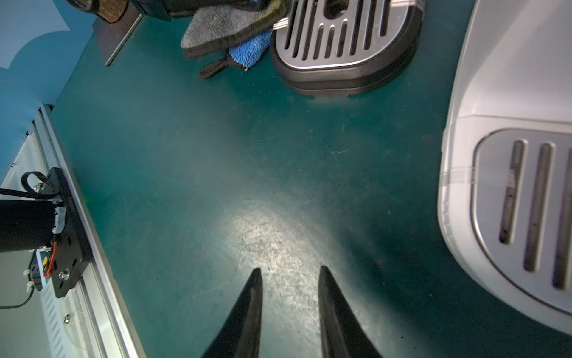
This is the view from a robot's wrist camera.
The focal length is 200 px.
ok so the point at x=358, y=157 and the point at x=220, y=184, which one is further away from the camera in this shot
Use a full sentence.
Measured from the camera, the farther of the point at x=358, y=157 and the point at x=220, y=184 is the point at x=220, y=184.
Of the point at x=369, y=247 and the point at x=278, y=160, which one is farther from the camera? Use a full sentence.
Of the pair the point at x=278, y=160 and the point at x=369, y=247, the one farther out is the point at x=278, y=160.
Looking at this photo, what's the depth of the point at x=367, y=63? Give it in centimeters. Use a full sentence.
The distance from the camera to the point at x=367, y=63 is 14.3 centimeters.
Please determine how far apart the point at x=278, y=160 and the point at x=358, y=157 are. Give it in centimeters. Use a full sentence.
The distance separating the point at x=278, y=160 and the point at x=358, y=157 is roughly 6.7 centimeters.
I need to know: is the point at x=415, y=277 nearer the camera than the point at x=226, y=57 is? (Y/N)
Y.
